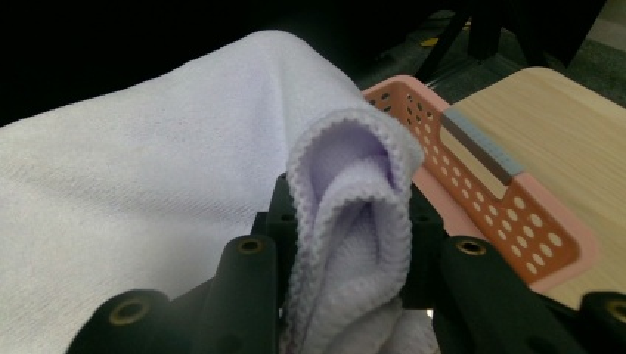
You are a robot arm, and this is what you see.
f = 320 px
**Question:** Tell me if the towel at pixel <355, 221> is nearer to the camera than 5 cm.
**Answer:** No

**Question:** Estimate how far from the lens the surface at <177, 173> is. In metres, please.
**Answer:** 0.133 m or so.

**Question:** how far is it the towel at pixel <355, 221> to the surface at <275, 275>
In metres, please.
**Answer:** ~0.029 m

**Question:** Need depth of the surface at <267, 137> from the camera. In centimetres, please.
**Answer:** The camera is 14.0 cm from the surface at <267, 137>.

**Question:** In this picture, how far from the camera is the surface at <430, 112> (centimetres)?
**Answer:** Somewhere near 28.6 cm.

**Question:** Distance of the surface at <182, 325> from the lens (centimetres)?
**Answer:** About 6.2 cm from the camera.

